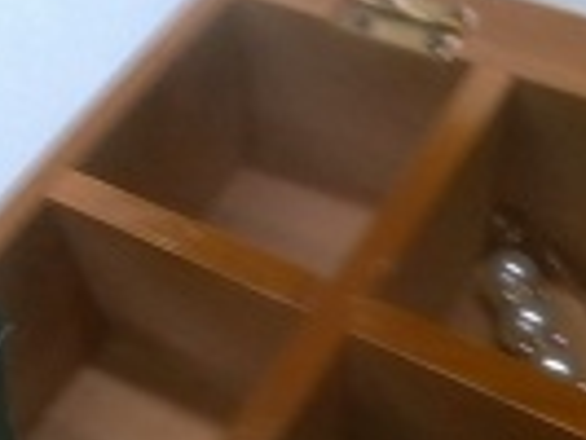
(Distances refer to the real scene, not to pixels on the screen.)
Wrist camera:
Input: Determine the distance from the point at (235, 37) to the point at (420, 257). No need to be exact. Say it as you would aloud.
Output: seven centimetres
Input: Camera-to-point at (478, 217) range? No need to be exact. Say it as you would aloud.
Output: nineteen centimetres
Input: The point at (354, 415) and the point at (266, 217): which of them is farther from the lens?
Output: the point at (266, 217)
